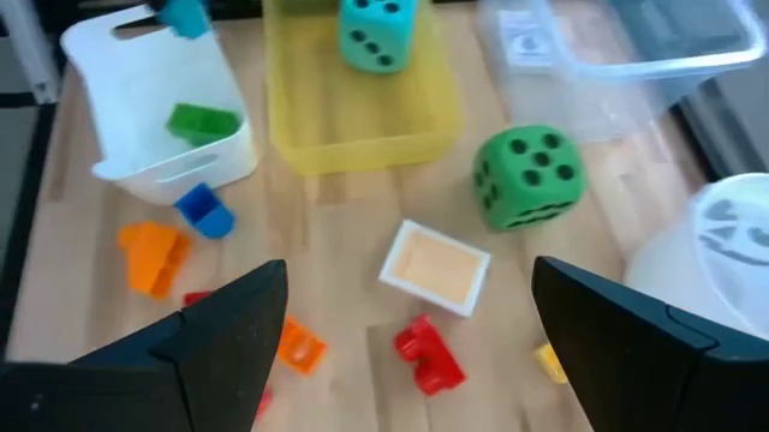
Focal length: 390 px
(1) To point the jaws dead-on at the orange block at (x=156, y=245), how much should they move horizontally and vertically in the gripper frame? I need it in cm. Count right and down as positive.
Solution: [-21.8, 9.7]
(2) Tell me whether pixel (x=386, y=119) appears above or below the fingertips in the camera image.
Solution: above
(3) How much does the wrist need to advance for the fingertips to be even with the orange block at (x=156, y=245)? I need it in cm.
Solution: 22.8
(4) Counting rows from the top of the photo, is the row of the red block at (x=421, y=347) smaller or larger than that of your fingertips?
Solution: larger
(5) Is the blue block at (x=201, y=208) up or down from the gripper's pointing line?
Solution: down
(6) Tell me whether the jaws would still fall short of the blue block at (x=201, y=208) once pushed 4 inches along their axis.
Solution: yes
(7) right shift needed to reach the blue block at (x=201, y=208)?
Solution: no
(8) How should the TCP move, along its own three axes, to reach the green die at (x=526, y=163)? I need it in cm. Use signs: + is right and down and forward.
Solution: [11.7, 2.5, 24.6]
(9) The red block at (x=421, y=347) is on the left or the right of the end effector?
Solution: right
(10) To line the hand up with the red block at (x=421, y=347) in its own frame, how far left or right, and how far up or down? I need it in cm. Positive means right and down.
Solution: [2.2, 17.0]
